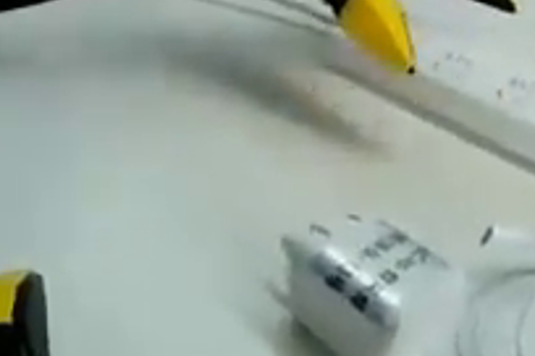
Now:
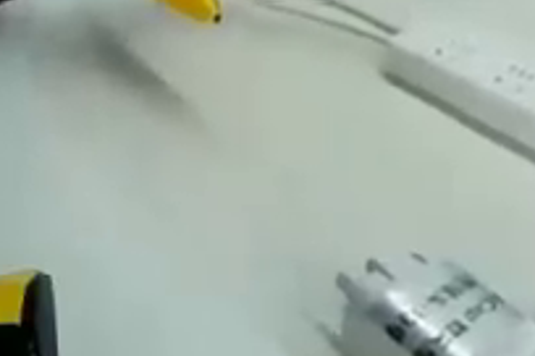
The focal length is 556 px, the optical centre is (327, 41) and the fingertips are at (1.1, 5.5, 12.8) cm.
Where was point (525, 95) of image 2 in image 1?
[460, 78]
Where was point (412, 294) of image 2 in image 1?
[348, 249]
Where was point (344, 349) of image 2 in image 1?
[292, 306]
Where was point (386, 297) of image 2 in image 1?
[325, 252]
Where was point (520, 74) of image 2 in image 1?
[457, 60]
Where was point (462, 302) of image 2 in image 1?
[393, 254]
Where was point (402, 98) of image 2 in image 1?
[342, 83]
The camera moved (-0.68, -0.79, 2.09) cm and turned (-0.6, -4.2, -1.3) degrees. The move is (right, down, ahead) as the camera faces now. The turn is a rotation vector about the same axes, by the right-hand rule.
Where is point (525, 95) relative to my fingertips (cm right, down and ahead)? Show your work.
In image 1: (460, 78)
Lens distortion: too large to triangulate
Depth by eye ≈ 28.3 cm
Right of the camera ≈ 10.6 cm
Down from the camera ≈ 2.9 cm
From the fingertips = (right, down, depth) - fingertips = (10.6, 2.9, 28.3) - (1.1, 5.5, 12.8) = (9.5, -2.6, 15.5) cm
Between the fingers? no
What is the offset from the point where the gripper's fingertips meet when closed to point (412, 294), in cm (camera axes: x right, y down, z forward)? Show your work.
In image 1: (348, 249)
Lens distortion: too large to triangulate
Depth by eye ≈ 13.6 cm
Right of the camera ≈ 2.3 cm
Down from the camera ≈ 6.8 cm
From the fingertips = (right, down, depth) - fingertips = (2.3, 6.8, 13.6) - (1.1, 5.5, 12.8) = (1.2, 1.3, 0.8) cm
Between the fingers? maybe
